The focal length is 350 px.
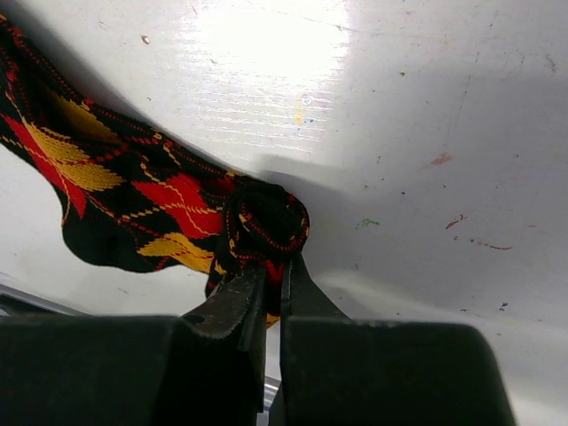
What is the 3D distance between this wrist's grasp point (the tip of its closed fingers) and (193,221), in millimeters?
40

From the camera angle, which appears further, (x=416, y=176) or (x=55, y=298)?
(x=55, y=298)

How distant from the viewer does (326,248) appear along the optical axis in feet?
0.515

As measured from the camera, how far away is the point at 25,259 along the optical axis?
12.21 inches

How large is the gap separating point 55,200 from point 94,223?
5.6 cm

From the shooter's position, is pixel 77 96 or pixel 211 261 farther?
pixel 211 261

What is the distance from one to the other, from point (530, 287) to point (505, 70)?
0.088 m

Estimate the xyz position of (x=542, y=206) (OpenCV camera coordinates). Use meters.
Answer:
(0.079, -0.002, 0.108)

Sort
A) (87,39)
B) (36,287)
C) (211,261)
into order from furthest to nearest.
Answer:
1. (36,287)
2. (211,261)
3. (87,39)

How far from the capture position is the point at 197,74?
0.117 meters

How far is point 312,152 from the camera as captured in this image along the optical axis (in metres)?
0.123

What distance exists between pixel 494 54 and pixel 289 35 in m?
0.053

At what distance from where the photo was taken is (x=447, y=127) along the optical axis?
0.331ft

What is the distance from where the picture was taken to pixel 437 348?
0.032 m

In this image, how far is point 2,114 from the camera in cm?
15.3

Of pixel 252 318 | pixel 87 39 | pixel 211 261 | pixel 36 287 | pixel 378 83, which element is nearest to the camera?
pixel 252 318

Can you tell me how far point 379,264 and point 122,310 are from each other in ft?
0.850

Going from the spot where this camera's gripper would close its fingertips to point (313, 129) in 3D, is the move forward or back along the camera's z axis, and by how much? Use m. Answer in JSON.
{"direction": "back", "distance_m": 0.033}

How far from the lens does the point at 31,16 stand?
122mm

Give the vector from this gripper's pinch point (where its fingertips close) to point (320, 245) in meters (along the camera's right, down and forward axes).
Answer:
(0.019, -0.003, 0.008)

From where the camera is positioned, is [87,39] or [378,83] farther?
[87,39]

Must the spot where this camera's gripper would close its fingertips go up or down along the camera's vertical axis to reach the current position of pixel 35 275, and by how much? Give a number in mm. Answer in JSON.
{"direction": "down", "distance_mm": 43}

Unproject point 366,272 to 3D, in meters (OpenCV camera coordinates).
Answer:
(0.035, 0.028, 0.160)

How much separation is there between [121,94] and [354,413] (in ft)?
0.465

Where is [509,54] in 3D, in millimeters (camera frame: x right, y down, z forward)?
(53, -38, 84)

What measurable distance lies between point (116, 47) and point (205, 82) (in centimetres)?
3.4

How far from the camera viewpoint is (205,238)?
159 millimetres
